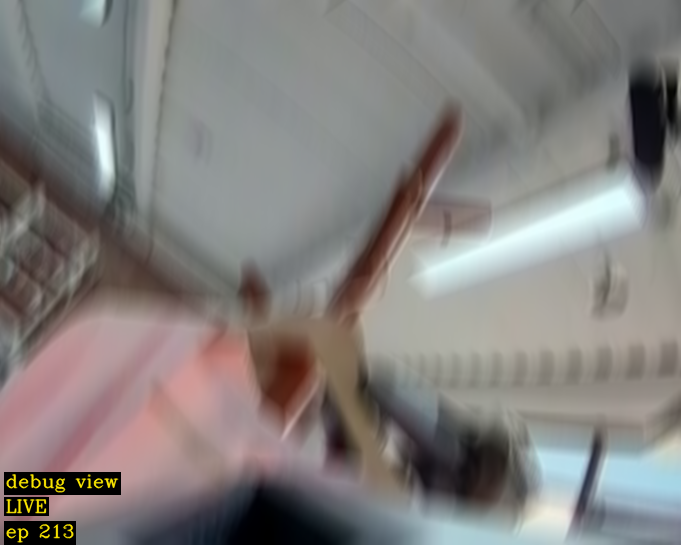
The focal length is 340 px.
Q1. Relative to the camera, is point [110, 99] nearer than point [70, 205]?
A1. Yep.

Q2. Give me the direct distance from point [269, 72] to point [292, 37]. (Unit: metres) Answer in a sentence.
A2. I get 0.28 m.

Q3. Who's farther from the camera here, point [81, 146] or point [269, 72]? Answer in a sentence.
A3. I think point [81, 146].

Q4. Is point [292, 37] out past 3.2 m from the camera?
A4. Nope.

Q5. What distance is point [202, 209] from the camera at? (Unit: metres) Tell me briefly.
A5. Roughly 3.32 m from the viewpoint.

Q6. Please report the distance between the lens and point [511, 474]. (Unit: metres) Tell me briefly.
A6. About 0.19 m from the camera.

